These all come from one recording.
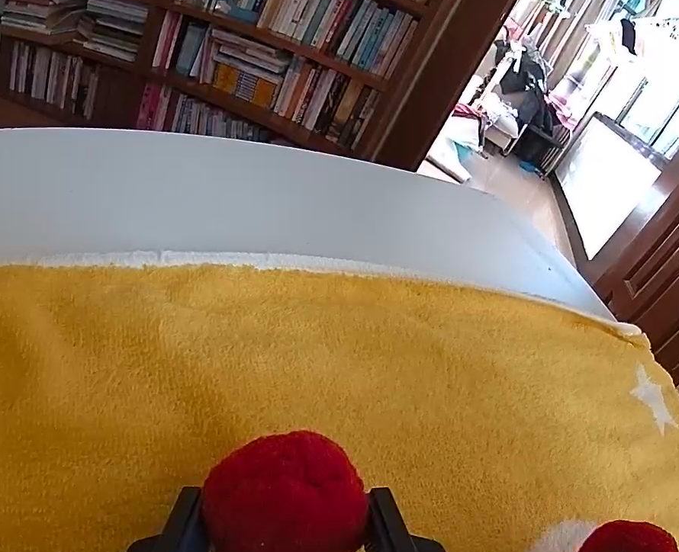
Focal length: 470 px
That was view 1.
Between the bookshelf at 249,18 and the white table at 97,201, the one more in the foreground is the white table.
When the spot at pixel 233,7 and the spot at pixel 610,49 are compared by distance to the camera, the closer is the spot at pixel 233,7.
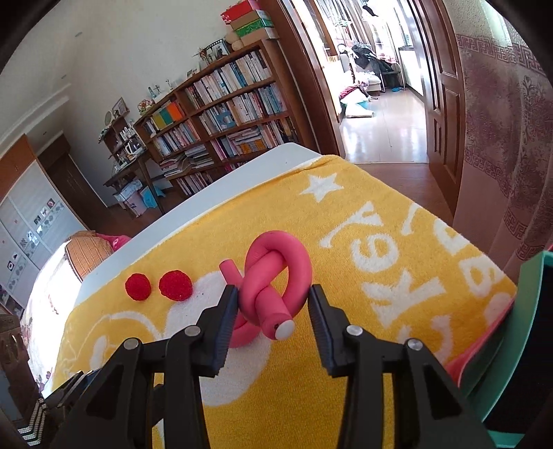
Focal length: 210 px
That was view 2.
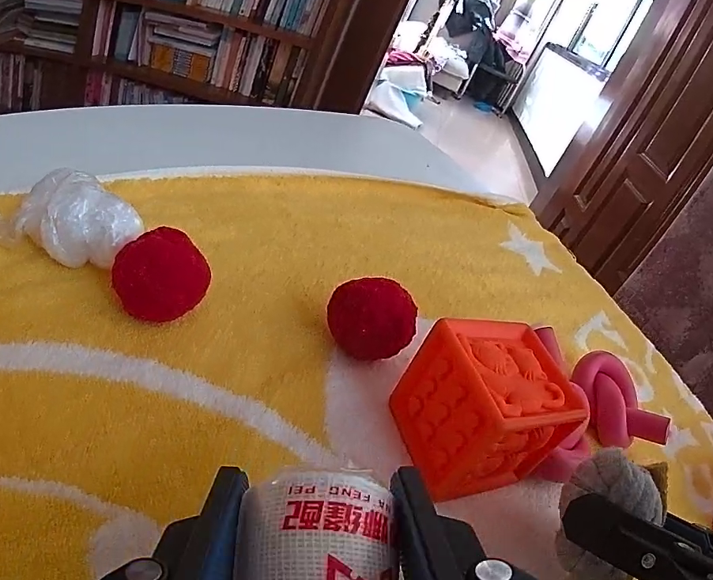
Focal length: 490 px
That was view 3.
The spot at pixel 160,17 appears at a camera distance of 1.3 m.
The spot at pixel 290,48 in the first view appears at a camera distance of 1.3 m.
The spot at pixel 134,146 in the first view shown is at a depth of 0.3 m.
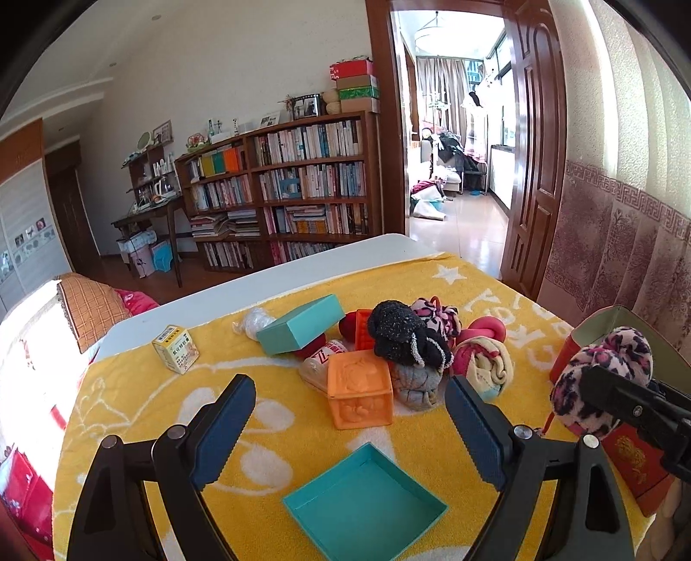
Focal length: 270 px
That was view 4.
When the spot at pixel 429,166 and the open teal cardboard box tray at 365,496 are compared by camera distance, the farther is the spot at pixel 429,166.
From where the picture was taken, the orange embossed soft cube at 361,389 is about 0.2 m away.
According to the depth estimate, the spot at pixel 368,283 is 0.5 m from the camera.
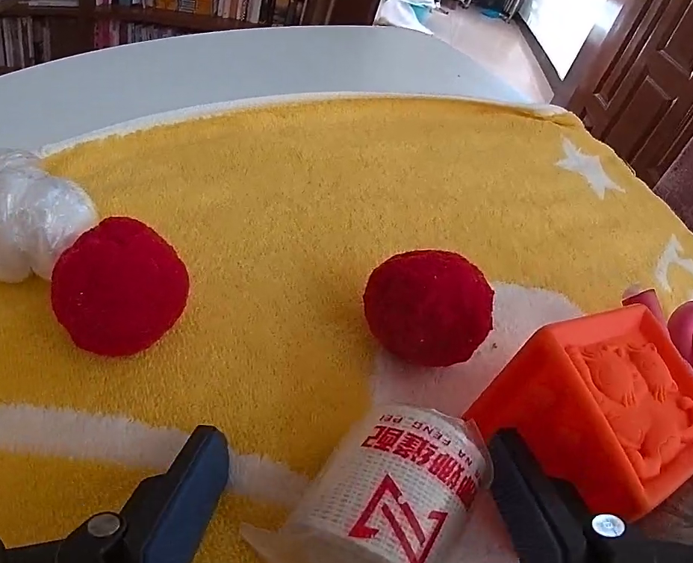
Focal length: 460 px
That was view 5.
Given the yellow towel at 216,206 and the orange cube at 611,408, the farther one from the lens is the yellow towel.
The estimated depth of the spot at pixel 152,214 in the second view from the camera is 2.5 m.
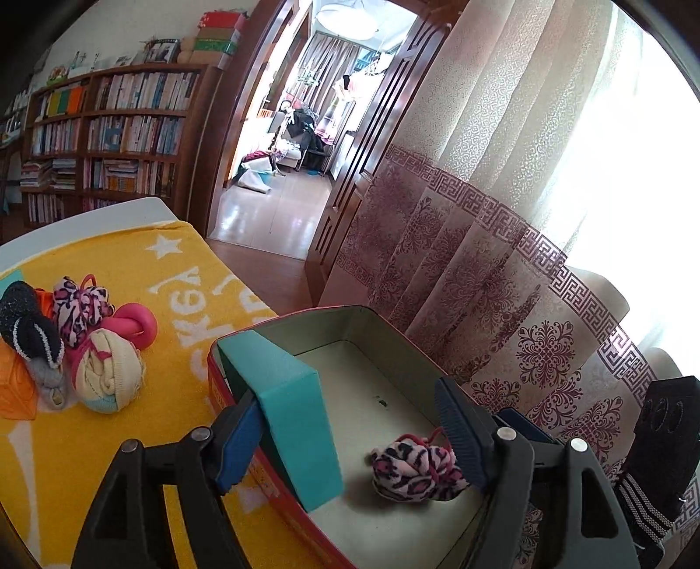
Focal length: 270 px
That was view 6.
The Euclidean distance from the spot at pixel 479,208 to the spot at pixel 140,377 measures 0.5 m.
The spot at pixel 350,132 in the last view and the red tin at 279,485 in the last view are 4.6 m apart.
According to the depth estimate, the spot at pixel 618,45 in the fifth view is 1.1 m from the camera.
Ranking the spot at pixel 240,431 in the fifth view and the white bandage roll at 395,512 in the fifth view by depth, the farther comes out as the spot at pixel 240,431 in the fifth view.
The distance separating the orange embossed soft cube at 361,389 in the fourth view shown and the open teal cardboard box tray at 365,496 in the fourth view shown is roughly 0.1 m.
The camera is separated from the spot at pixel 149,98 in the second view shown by 1.5 m.
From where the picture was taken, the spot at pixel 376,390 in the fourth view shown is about 0.2 m away.
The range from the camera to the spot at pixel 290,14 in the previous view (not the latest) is 1.2 m.
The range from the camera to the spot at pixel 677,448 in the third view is 0.3 m.
